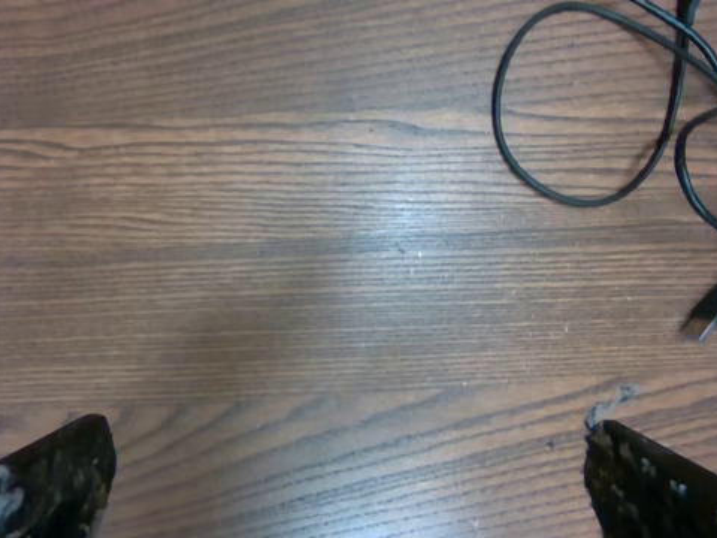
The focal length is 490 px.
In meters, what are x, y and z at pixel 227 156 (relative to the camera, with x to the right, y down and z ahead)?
(-0.075, -0.065, 0.278)

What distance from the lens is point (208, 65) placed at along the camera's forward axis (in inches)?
10.93

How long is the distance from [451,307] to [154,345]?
173 mm

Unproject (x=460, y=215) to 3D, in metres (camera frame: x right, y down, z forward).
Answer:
(0.060, -0.031, 0.285)

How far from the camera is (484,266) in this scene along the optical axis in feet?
0.938

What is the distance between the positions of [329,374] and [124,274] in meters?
0.130

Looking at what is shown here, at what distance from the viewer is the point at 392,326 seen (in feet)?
0.929

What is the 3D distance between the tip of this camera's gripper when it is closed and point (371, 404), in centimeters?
19.3

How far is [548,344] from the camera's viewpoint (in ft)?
0.945

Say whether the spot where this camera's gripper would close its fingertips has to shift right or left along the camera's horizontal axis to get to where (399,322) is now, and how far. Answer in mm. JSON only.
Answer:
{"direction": "right", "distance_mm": 26}

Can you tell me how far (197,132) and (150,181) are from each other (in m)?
0.039

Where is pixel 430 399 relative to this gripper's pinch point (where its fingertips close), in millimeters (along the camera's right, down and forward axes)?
(44, 43, 189)

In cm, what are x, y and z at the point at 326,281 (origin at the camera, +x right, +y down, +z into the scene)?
(-1.8, 0.7, 28.1)

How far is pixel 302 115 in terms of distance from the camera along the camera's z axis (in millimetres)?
280

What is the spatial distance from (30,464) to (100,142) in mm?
248

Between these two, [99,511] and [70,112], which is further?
[70,112]

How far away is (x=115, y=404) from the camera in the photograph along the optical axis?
0.901ft

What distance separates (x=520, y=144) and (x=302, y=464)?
22.7cm

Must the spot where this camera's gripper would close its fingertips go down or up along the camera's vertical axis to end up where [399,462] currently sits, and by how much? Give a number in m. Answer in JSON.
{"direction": "down", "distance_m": 0.079}

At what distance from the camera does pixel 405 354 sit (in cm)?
28.3

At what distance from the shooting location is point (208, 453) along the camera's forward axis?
0.910 ft

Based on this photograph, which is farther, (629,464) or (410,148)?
(410,148)

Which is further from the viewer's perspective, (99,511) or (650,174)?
(650,174)

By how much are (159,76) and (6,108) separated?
0.088m

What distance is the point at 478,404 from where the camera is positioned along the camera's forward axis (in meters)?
0.286
